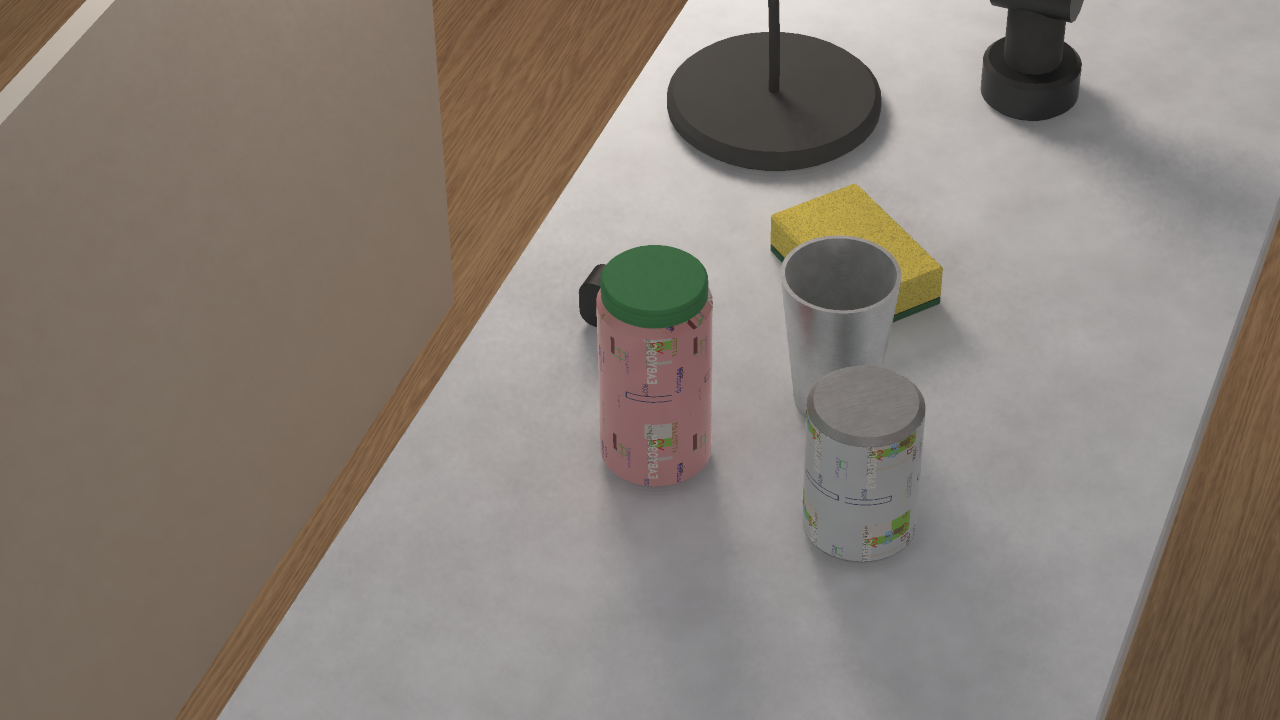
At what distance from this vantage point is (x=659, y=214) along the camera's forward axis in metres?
2.061

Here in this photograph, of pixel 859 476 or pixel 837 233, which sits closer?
pixel 859 476

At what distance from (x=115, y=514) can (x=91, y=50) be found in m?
0.420

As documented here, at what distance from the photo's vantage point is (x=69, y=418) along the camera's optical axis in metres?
2.187

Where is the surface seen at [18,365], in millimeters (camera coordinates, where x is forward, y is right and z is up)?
(2091, -463, -4)

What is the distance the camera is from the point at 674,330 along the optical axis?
69.16 inches

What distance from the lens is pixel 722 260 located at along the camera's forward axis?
79.55 inches

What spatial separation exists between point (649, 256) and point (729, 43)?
44.8cm

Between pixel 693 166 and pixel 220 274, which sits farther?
pixel 220 274

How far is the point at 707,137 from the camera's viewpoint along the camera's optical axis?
2.101 metres

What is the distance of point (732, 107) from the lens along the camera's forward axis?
212.7 centimetres

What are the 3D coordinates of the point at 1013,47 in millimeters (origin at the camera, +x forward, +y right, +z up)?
(2120, 282, 236)

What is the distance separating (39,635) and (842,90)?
2.510 feet

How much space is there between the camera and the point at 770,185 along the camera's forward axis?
208.5 centimetres

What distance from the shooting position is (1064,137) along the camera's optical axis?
6.969ft

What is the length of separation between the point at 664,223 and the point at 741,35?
22.0 cm

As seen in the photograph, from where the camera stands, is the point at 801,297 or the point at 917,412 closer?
the point at 917,412
